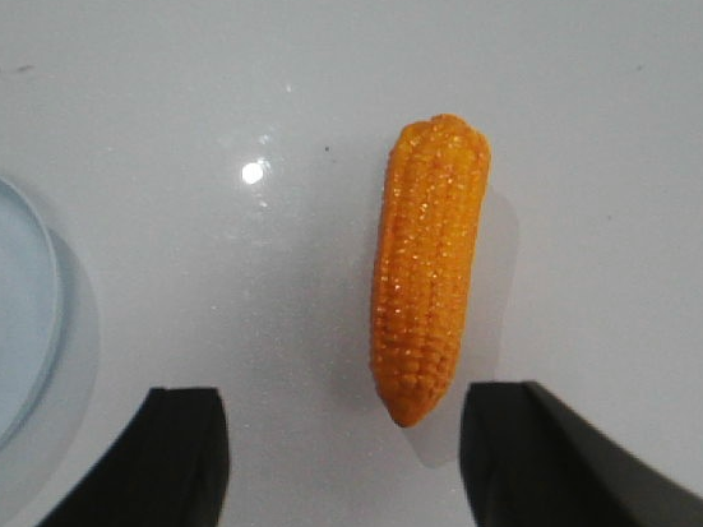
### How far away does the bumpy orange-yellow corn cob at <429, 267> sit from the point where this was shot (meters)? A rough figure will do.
around 0.26 m

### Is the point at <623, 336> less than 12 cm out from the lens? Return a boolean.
false

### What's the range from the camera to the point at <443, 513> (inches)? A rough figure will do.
around 11 in

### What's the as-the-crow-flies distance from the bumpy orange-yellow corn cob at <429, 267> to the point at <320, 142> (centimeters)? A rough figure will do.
around 11 cm

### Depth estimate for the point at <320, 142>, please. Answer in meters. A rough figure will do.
around 0.34 m

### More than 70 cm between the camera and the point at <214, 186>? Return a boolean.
false

